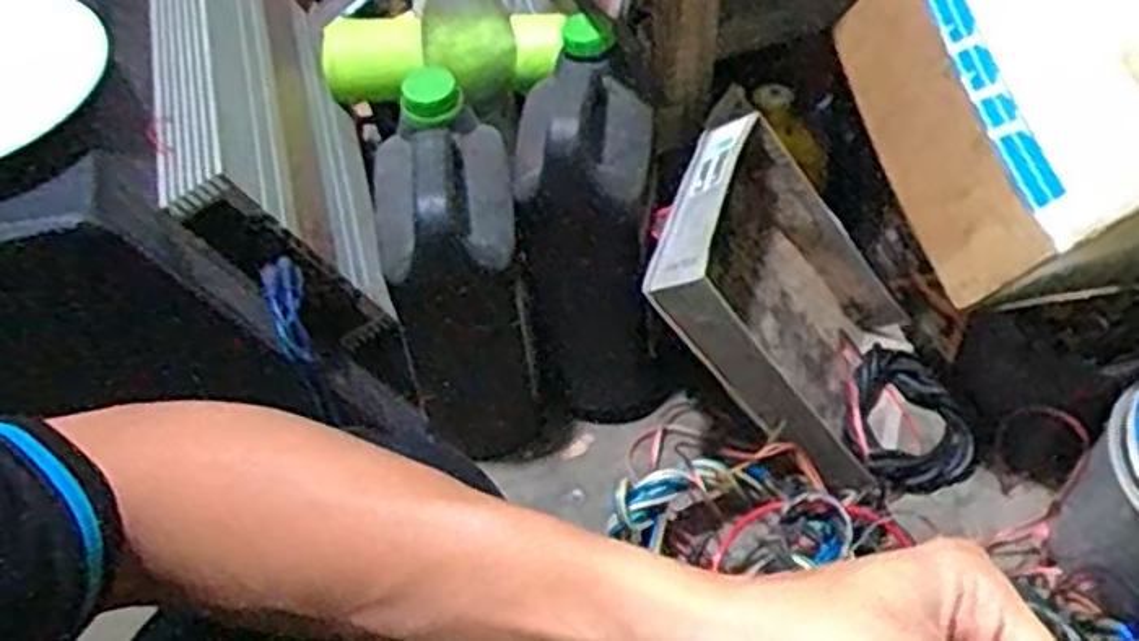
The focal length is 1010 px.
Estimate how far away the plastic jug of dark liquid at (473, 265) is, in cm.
92.5
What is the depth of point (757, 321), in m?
0.89
